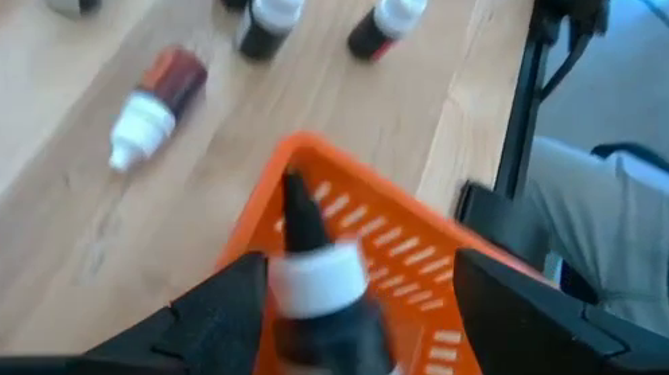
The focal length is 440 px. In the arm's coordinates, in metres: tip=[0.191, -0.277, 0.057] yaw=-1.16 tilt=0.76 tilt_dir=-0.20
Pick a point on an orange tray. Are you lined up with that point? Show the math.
Orange tray: at (401, 265)
Where the gripper would land, going straight down: (336, 267)
Gap right in the image ≈ 0.036 m
Gap up in the image ≈ 0.003 m
Image right, in the arm's axes = (cos(yaw), sin(yaw)) = (cos(-1.16), sin(-1.16)) = (0.399, -0.917)
Image up, in the arm's axes = (-sin(yaw), cos(yaw)) = (0.917, 0.399)
Move = gap right × image right + gap up × image up = 0.036 × (0.399, -0.917) + 0.003 × (0.917, 0.399) = (0.017, -0.032) m
New position = tip + move = (0.191, -0.277) + (0.017, -0.032) = (0.208, -0.309) m
Length of the move = √(0.017² + (-0.032)²) = 0.036 m
Lined up (within 0.02 m)? 0.036 ≥ 0.02, so no
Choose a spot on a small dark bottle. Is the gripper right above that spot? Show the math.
Small dark bottle: at (327, 305)
Where the gripper would land, going straight down: (336, 267)
Gap right in the image ≈ -0.001 m
Gap up in the image ≈ -0.010 m
Image right, in the arm's axes = (cos(yaw), sin(yaw)) = (cos(-1.16), sin(-1.16)) = (0.399, -0.917)
Image up, in the arm's axes = (-sin(yaw), cos(yaw)) = (0.917, 0.399)
Move = gap right × image right + gap up × image up = -0.001 × (0.399, -0.917) + (-0.010) × (0.917, 0.399) = (-0.010, -0.003) m
New position = tip + move = (0.191, -0.277) + (-0.010, -0.003) = (0.181, -0.280) m
Length of the move = √((-0.010)² + (-0.003)²) = 0.010 m
Lined up (within 0.02 m)? 0.010 < 0.02, so yes
